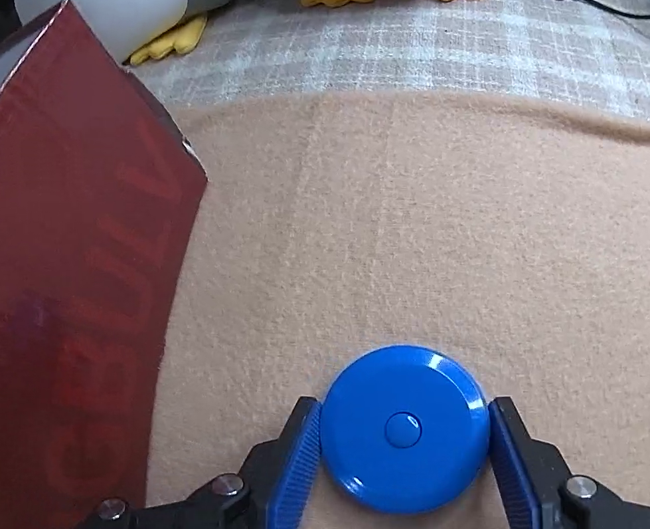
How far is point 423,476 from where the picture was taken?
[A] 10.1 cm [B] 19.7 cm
A
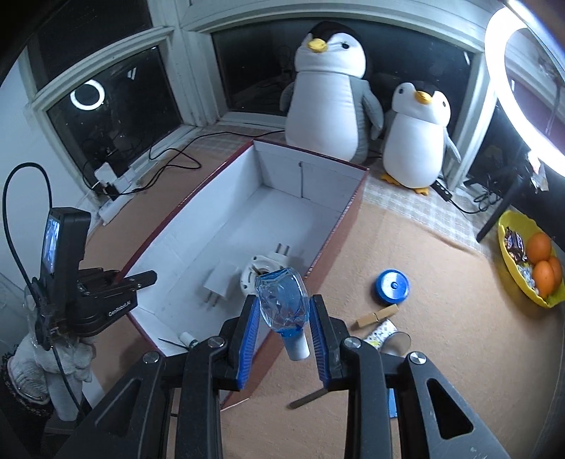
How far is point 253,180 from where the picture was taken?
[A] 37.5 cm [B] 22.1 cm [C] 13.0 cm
A
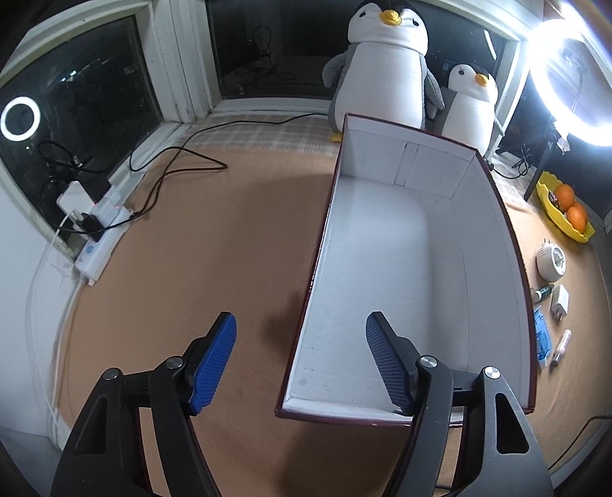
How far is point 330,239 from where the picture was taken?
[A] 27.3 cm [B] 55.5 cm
A
